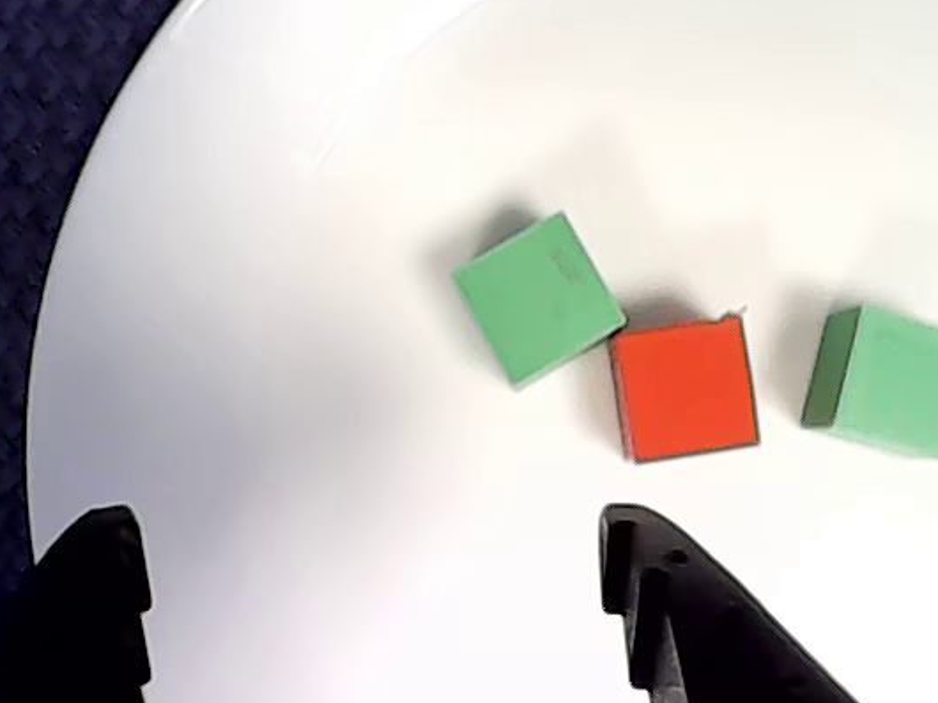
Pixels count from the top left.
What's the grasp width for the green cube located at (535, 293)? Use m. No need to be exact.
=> 0.02 m
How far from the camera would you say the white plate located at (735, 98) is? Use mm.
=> 180 mm
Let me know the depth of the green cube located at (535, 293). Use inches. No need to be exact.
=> 6 in
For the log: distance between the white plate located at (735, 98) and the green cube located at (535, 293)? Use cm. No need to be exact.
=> 6 cm
